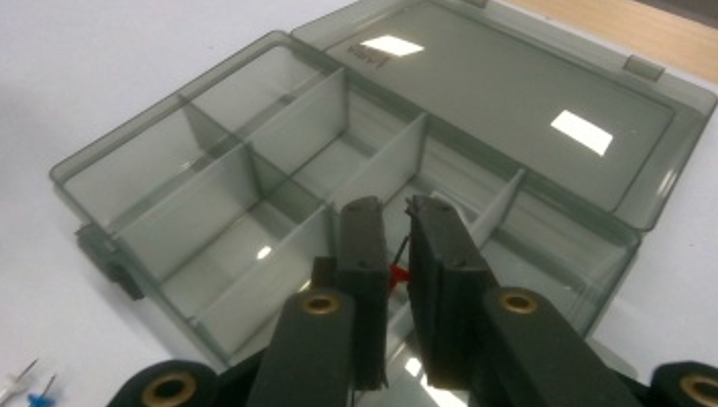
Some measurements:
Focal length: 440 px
**Which has more distance from the camera: pixel <70, 241> or pixel <45, 53>?**
Pixel <45, 53>

**How far is it from pixel <230, 249> over to pixel <391, 147> in cm?**
About 8.8 cm

**Less than 9 cm from the camera: is that where pixel <293, 383> is?**
Yes

**Need depth of pixel <230, 249> from the camera. Measure in cm.**
About 20.5 cm

